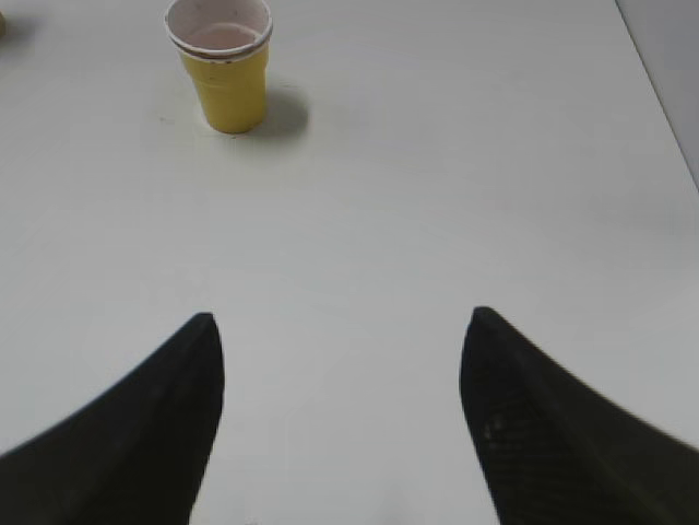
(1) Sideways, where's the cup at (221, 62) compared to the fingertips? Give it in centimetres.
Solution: 7.5 to the left
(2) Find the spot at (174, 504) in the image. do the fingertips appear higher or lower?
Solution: higher
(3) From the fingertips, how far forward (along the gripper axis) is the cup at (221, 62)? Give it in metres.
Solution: 0.263
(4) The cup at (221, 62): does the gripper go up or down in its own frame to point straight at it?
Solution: up
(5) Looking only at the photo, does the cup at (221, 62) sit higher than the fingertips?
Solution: yes
